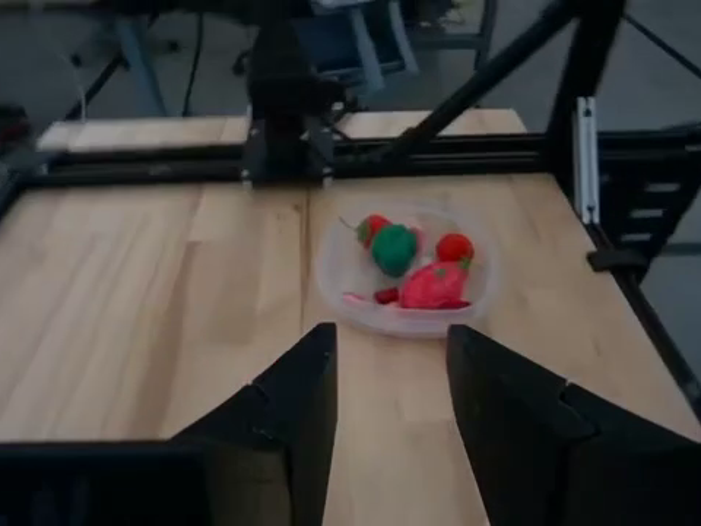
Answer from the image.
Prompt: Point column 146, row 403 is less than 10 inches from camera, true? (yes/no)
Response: No.

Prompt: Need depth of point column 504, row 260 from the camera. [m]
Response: About 0.542 metres from the camera.

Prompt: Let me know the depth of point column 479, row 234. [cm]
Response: 52.2 centimetres from the camera.

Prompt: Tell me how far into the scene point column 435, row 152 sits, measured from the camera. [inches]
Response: About 27.3 inches from the camera.

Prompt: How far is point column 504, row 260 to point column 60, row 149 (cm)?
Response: 66.1 centimetres

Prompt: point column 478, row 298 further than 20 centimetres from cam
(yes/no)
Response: Yes.

